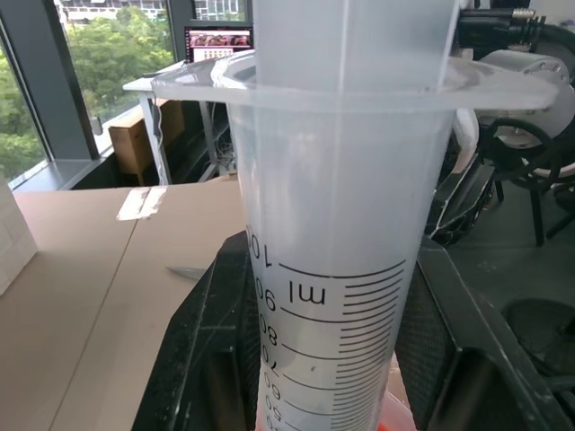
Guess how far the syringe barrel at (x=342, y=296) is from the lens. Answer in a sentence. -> I'd estimate 6.1 centimeters.
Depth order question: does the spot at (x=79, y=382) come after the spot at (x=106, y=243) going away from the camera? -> no
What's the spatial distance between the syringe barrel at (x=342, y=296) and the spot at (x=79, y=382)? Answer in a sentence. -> I'd say 30.3 centimeters.
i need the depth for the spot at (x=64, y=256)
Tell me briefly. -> Close to 40.8 centimeters.
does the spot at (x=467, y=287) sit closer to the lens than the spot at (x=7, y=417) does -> yes
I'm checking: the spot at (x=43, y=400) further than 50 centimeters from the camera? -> no
